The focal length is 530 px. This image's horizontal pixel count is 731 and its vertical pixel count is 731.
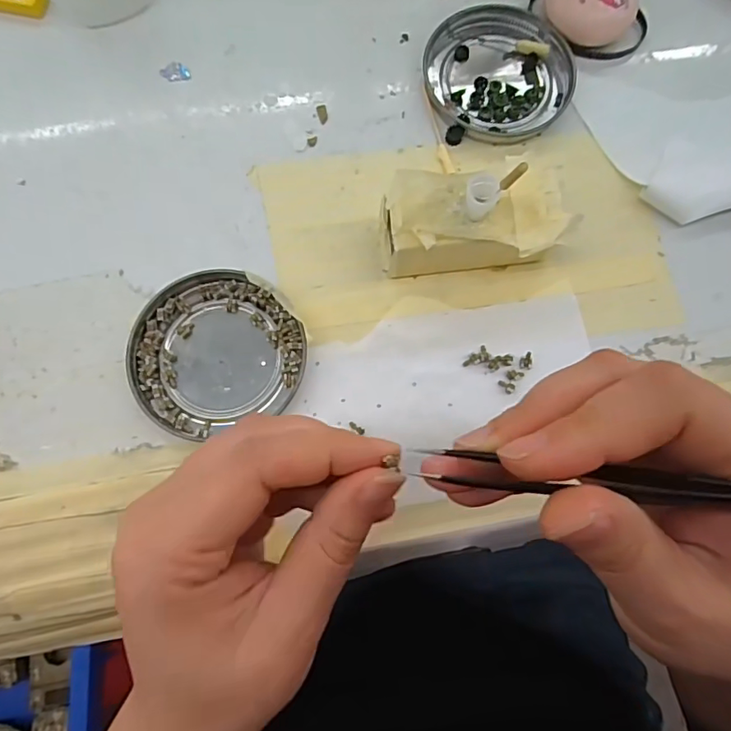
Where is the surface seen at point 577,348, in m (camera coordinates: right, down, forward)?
(0.104, -0.008, 0.257)

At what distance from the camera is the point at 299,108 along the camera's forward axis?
11.23 inches

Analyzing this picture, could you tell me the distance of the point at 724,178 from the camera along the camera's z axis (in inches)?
10.76

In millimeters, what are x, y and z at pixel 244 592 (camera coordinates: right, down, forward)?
(-36, 68, 159)

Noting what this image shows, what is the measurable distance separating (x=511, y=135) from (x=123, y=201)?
204 mm

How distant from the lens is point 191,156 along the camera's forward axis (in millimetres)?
279

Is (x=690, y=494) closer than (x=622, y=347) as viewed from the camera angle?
Yes

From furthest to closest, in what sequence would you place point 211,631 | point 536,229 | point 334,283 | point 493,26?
point 493,26 → point 334,283 → point 536,229 → point 211,631

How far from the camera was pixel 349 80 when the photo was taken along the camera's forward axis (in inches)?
11.40

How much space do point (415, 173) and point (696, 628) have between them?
0.624 ft

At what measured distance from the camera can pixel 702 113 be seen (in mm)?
283

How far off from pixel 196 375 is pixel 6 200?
135 millimetres

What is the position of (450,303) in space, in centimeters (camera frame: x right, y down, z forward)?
(4.2, -3.0, 26.0)

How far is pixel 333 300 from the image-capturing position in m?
0.26

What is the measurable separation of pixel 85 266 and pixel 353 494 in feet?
0.64

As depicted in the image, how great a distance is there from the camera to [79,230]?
27.1 centimetres

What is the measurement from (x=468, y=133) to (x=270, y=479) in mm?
219

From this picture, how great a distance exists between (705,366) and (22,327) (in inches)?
13.01

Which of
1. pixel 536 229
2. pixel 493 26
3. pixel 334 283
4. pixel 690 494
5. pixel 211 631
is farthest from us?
pixel 493 26

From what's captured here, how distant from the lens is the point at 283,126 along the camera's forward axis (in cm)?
28.3

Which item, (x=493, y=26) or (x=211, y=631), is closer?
(x=211, y=631)

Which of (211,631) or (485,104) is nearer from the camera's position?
(211,631)

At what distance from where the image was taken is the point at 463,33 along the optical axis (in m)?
0.29
